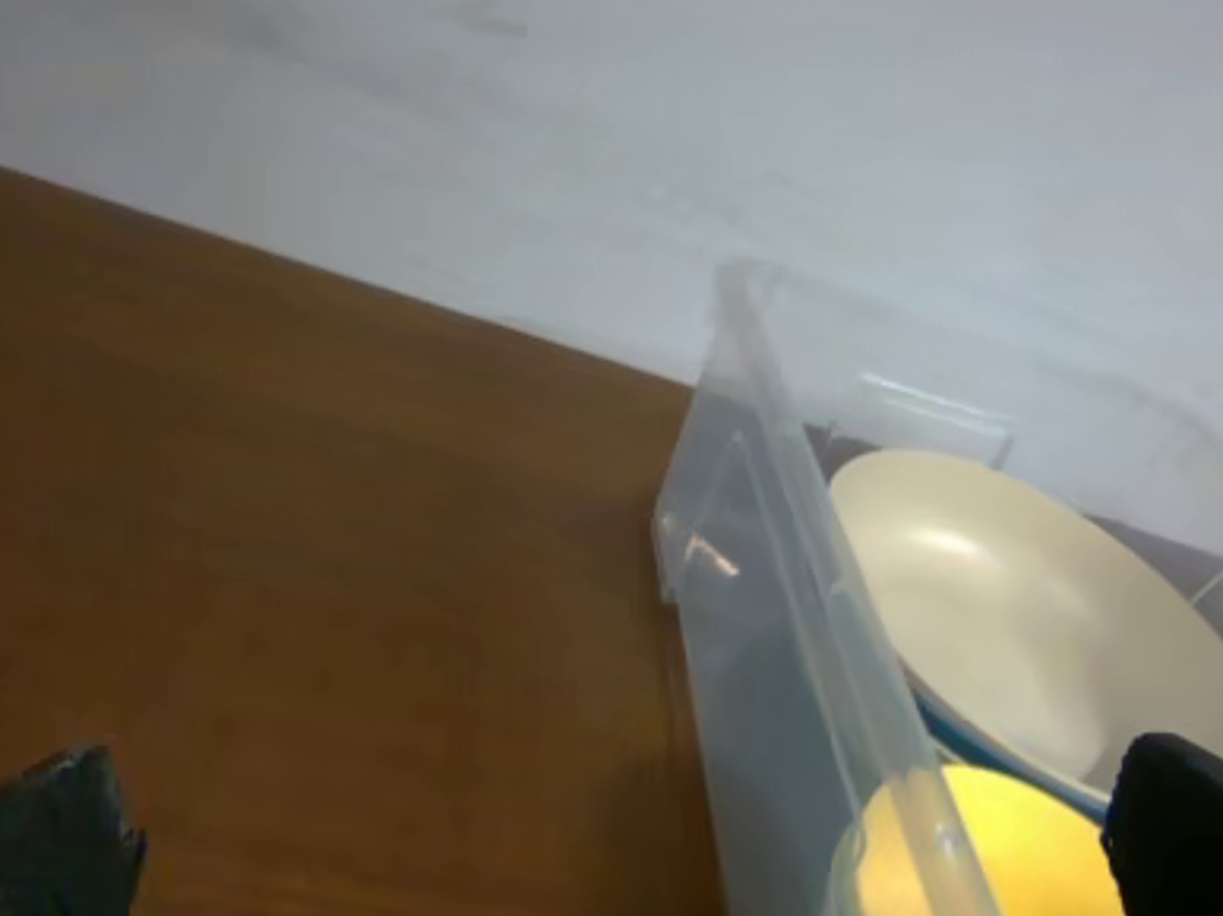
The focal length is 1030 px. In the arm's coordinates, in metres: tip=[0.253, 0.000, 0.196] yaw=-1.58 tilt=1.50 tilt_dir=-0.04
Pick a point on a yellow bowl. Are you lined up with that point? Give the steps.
Yellow bowl: pixel (1041, 851)
Going straight down, the gripper lands: below the image
Offset right in the image ≈ 0.191 m
Offset up in the image ≈ 0.145 m
Image right, in the arm's axes = (cos(yaw), sin(yaw)) = (cos(-1.58), sin(-1.58)) = (-0.009, -1.000)
Image up, in the arm's axes = (-sin(yaw), cos(yaw)) = (1.000, -0.009)
Move = offset right × image right + offset up × image up = 0.191 × (-0.009, -1.000) + 0.145 × (1.000, -0.009) = (0.143, -0.192) m
Target = tip + move = (0.253, 0.000) + (0.143, -0.192) = (0.396, -0.192) m
Distance to move = √(0.143² + (-0.192)²) = 0.239 m
Lined up (within 0.02 m)? 0.239 ≥ 0.02, so no
